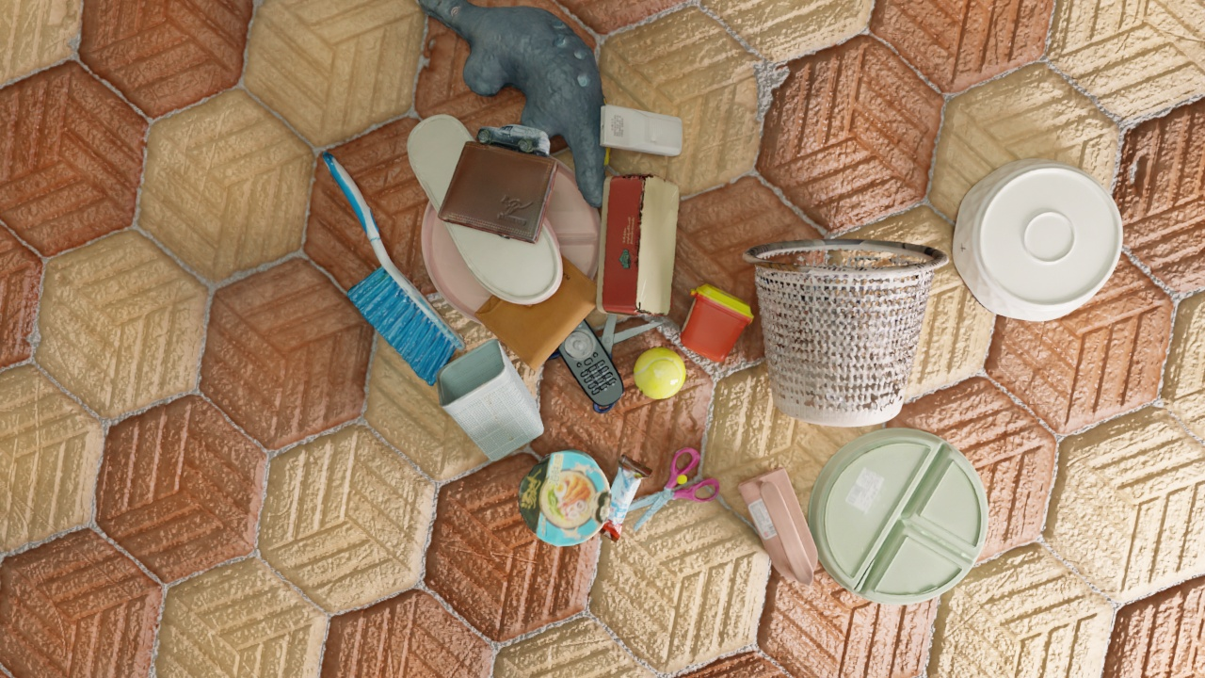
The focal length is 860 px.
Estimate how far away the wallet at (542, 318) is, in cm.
106.5
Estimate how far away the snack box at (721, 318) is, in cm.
106.6
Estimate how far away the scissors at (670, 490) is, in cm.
111.2
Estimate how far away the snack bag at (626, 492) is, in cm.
110.6
